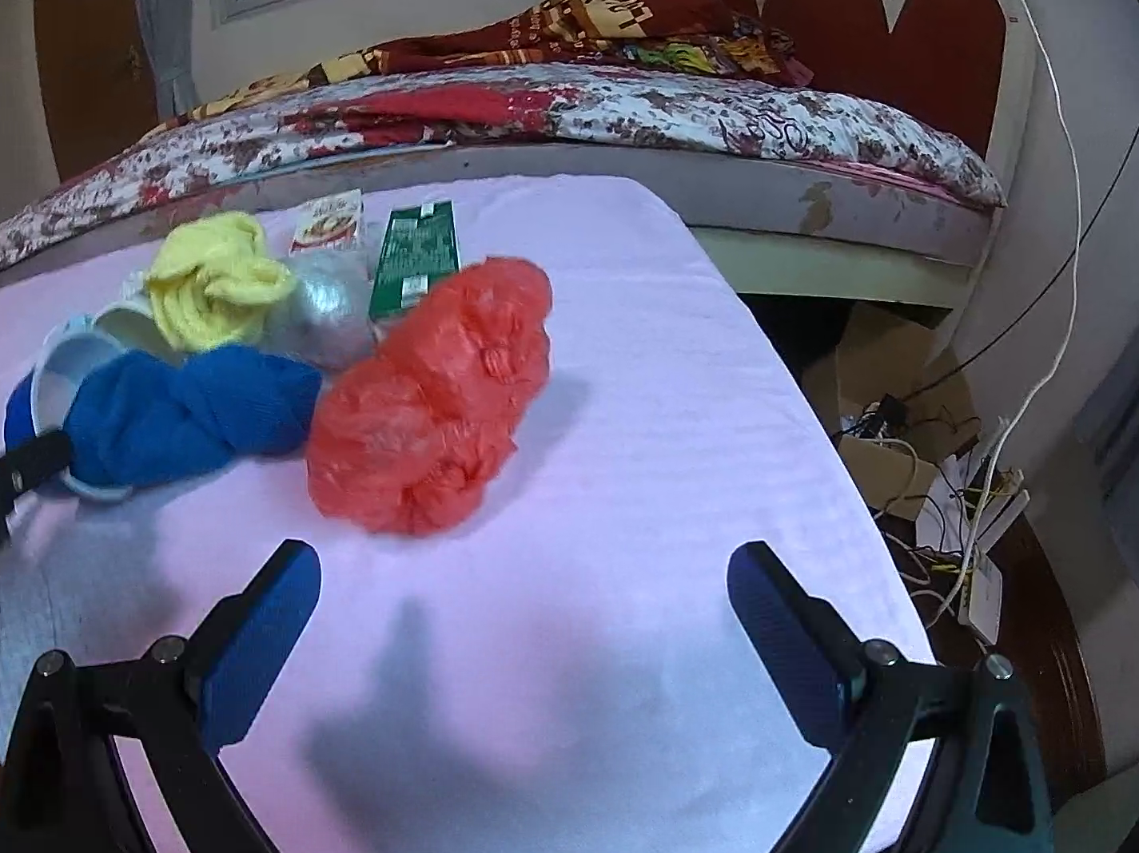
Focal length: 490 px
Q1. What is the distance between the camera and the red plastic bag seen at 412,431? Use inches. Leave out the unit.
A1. 5.5

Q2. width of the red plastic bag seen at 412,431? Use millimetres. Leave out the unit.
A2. 53

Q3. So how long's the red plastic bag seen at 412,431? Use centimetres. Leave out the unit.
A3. 10.2

